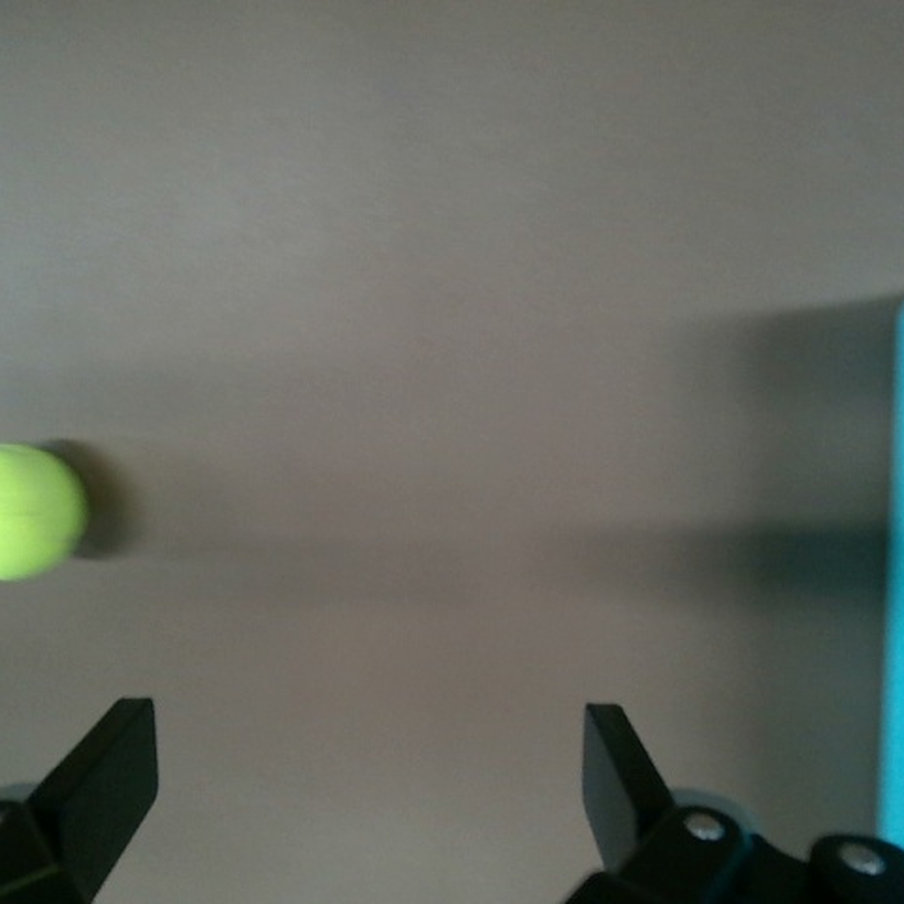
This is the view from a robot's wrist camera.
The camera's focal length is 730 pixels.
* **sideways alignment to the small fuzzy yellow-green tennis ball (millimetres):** left by 173
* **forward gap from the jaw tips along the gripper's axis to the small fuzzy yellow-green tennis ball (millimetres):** 160
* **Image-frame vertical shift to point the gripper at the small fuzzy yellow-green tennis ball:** up
